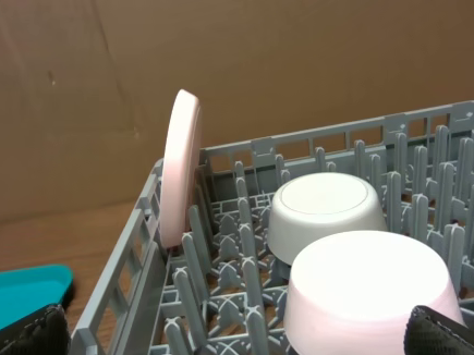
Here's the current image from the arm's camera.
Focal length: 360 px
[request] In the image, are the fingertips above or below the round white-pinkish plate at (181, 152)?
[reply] below
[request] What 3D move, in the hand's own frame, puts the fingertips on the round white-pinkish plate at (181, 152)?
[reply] 5.3 cm to the left, 3.2 cm down and 24.7 cm forward
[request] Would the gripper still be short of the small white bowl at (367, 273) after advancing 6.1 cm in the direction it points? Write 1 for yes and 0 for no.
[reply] 1
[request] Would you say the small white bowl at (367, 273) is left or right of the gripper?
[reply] right
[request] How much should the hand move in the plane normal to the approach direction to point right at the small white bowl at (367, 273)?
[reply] 8.3 cm to the right and 6.8 cm down
